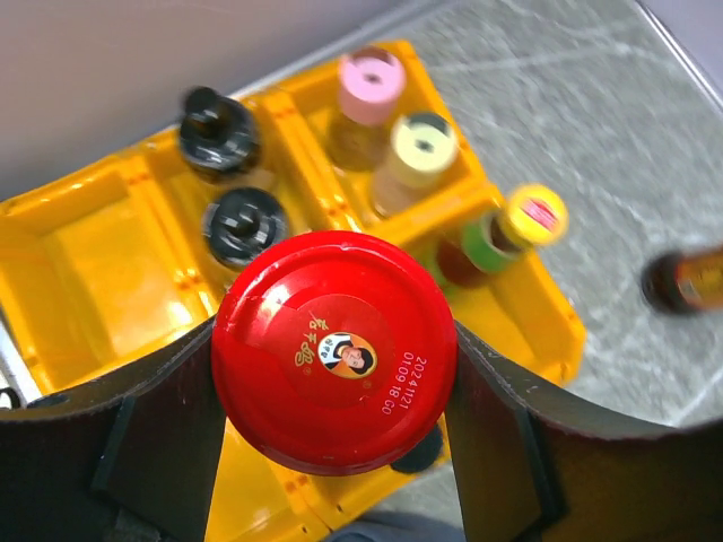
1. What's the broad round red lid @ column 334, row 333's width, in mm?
roughly 64 mm
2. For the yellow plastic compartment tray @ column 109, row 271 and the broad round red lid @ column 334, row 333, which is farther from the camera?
The farther one is the yellow plastic compartment tray.
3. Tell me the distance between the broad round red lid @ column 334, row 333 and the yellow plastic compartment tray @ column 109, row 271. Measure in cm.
About 34.5 cm.
